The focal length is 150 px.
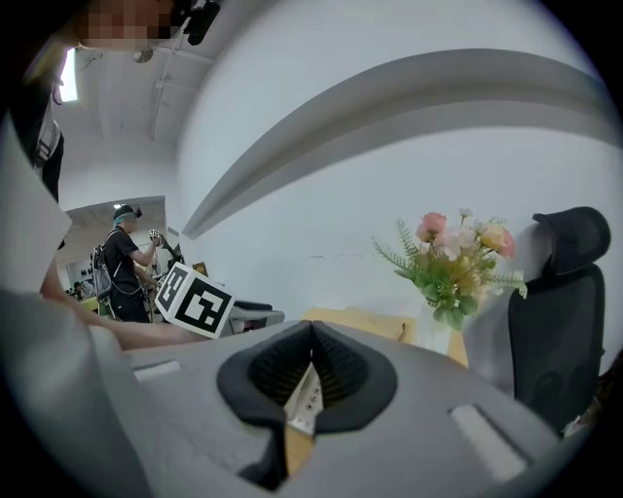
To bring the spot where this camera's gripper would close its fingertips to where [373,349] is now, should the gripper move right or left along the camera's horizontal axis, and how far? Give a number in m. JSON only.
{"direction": "right", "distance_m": 0.039}

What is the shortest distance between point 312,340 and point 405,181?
0.487 meters

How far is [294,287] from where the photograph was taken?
75.5cm

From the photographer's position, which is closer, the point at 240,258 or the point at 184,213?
the point at 240,258

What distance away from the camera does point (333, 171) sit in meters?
0.507

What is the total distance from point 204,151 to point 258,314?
3.944 ft

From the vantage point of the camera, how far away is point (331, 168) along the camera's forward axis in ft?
1.666

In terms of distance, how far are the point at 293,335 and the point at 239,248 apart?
1.049m

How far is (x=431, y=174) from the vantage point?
1.096ft

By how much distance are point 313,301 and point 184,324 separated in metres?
0.620

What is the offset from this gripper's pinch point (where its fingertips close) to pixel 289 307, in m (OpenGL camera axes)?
(-0.125, -0.293, -0.710)

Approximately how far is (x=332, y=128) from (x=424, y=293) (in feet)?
1.960

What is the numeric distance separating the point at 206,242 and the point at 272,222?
1.209 m

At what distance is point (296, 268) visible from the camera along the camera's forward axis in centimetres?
71.7

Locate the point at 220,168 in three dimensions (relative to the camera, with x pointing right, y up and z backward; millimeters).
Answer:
(-506, 442, -676)

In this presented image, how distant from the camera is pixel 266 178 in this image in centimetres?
70.7

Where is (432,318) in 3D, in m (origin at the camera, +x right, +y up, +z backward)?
(0.196, -0.114, -0.186)

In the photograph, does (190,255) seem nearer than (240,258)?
No

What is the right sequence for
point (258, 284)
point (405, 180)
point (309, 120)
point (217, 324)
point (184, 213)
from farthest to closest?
point (184, 213) > point (258, 284) > point (309, 120) > point (405, 180) > point (217, 324)

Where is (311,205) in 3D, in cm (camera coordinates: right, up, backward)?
(-0.5, 17.8, -59.3)

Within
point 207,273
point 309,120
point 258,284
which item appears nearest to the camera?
point 309,120

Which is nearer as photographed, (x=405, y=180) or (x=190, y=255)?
(x=405, y=180)

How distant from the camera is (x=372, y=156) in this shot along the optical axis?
0.418 metres

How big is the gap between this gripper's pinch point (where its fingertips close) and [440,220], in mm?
217

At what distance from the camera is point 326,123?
1.460 feet

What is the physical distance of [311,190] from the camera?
22.65 inches

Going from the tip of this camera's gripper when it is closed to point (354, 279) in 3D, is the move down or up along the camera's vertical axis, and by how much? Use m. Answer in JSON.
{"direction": "down", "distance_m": 0.068}
